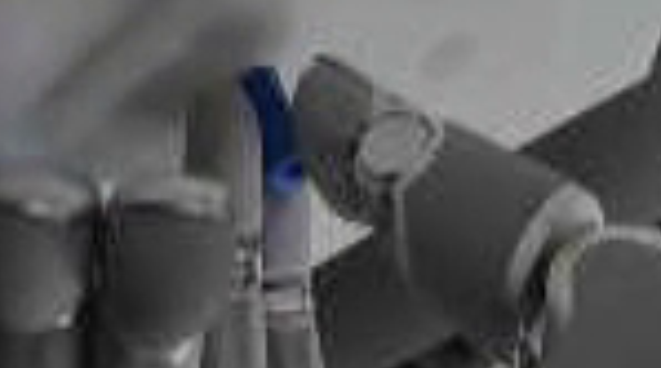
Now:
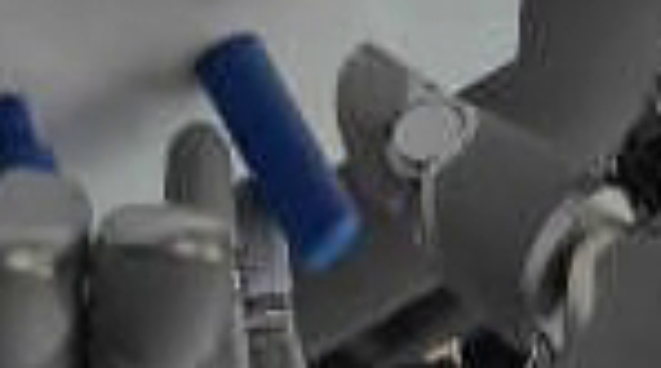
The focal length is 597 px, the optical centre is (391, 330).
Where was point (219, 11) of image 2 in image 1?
[447, 13]
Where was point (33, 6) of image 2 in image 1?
out of view
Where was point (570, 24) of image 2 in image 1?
out of view
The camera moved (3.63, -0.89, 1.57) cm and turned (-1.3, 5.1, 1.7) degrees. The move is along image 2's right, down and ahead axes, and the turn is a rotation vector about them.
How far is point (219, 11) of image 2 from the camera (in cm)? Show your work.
Same point in image 1: (447, 13)
Lens distortion: too large to triangulate
Depth by eye ≈ 11.7 cm
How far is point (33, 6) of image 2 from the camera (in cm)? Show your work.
Same point in image 1: out of view, so can't triangulate
Depth by eye ≈ 8.8 cm
